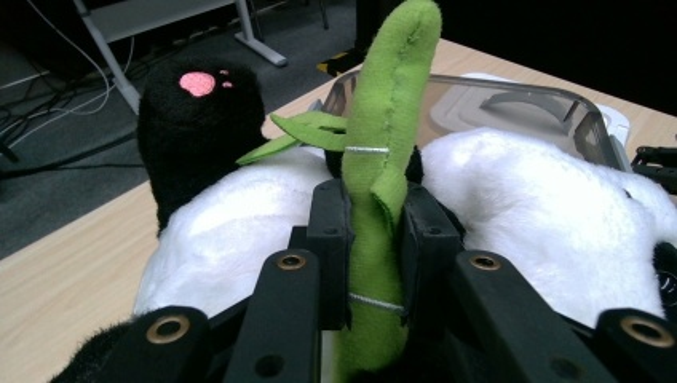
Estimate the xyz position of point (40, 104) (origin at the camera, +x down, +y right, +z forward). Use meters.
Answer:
(-0.446, -1.521, 1.755)

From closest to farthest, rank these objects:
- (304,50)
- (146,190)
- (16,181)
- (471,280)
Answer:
(471,280)
(146,190)
(16,181)
(304,50)

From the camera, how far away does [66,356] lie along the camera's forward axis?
307mm

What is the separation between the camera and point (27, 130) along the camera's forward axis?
5.325 ft

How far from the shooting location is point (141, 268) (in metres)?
0.363

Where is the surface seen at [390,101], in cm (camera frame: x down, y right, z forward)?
(-2.4, 1.3, 9.0)

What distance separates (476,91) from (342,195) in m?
0.297

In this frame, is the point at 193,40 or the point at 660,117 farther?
the point at 193,40

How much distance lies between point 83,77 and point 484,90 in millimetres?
2210

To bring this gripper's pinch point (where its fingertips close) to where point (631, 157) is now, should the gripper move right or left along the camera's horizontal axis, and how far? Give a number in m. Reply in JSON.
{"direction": "right", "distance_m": 0.368}

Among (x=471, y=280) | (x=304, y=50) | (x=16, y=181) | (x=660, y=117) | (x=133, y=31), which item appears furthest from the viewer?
(x=304, y=50)

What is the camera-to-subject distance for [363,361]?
0.098 meters

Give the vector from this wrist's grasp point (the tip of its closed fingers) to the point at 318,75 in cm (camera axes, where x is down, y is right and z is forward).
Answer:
(-62.7, -11.7, 173.4)

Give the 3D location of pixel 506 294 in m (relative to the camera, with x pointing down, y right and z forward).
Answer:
(0.018, 0.030, 0.062)

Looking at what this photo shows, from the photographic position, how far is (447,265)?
0.078 metres

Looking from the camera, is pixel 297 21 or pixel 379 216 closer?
pixel 379 216

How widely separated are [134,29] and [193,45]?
17.50 inches

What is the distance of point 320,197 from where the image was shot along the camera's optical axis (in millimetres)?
93

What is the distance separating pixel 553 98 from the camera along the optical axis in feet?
1.043

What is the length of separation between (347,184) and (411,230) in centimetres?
2.3

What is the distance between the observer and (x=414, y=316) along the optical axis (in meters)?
0.082

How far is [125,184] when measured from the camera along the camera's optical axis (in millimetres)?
1351

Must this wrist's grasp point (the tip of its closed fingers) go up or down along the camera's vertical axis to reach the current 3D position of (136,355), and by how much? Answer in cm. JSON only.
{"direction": "down", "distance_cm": 1.7}

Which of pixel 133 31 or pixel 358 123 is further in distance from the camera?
pixel 133 31

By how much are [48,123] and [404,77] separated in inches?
83.42

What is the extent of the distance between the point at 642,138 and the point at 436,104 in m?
0.333

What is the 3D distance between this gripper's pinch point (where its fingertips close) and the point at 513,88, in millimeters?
285
